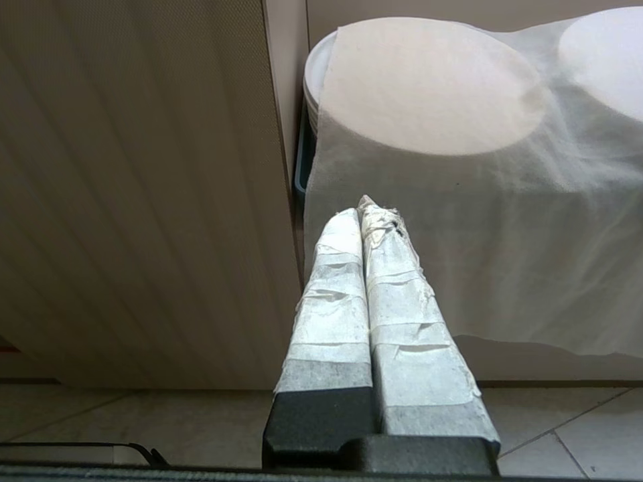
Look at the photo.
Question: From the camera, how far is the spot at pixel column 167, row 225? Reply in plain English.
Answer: The distance between the lens and the spot at pixel column 167, row 225 is 37.6 centimetres.

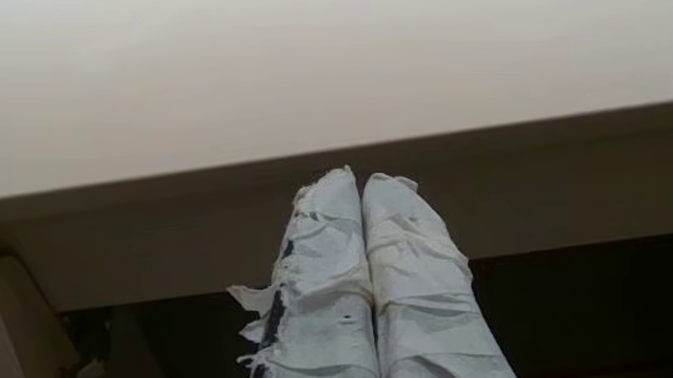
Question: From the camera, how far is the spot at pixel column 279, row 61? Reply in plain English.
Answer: The distance between the lens and the spot at pixel column 279, row 61 is 40.8 centimetres.

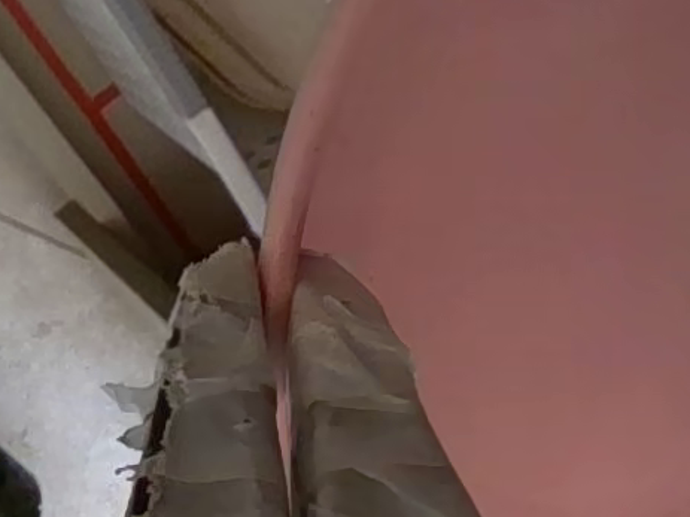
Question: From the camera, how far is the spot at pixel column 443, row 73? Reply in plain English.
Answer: The distance between the lens and the spot at pixel column 443, row 73 is 16.5 centimetres.

